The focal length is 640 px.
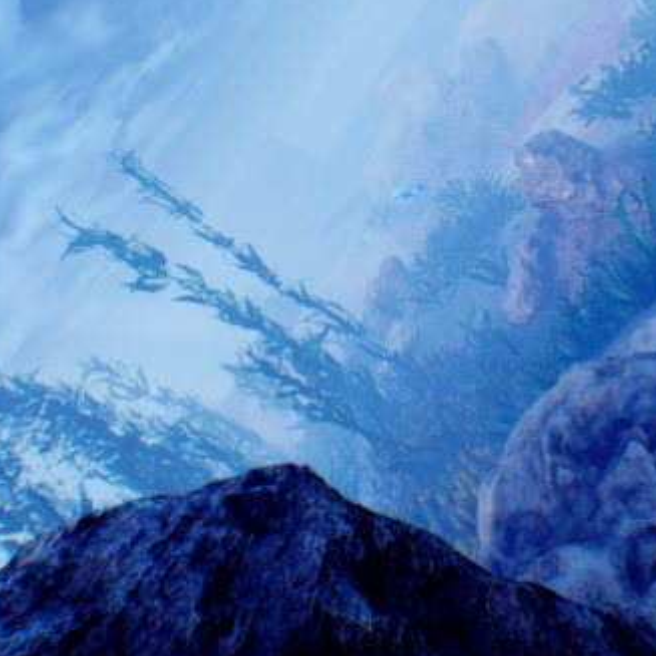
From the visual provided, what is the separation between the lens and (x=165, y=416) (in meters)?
43.5

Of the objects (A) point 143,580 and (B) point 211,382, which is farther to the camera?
(B) point 211,382

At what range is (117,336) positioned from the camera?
57.1 metres

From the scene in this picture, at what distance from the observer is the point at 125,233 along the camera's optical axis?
3653 centimetres

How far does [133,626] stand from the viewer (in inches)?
65.8

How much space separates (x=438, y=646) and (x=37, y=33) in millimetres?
17856

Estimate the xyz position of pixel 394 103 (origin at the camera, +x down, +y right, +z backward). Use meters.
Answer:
(-11.99, 3.54, -32.18)

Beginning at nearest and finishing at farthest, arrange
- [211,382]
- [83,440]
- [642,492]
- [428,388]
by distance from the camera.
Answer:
1. [642,492]
2. [83,440]
3. [428,388]
4. [211,382]

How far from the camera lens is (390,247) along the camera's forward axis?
29.6 meters

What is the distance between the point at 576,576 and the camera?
4300mm

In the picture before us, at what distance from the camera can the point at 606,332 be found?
890 cm

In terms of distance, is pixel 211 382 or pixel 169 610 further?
pixel 211 382

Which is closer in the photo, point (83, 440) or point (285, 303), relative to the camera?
point (83, 440)

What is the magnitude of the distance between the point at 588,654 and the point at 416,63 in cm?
3359

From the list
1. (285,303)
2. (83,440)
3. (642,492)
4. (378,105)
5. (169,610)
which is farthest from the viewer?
(378,105)

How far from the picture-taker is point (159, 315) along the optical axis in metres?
73.4

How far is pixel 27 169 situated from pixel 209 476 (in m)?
13.4

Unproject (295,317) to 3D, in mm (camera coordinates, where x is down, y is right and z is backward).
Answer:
(-729, -1294, -29547)

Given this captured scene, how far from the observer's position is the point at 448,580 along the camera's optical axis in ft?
6.32

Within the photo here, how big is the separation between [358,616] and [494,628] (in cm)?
43

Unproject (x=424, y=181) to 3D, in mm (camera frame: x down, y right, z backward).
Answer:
(-6139, 4017, -25476)

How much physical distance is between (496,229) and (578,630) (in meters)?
14.4

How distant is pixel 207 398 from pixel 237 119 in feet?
79.0
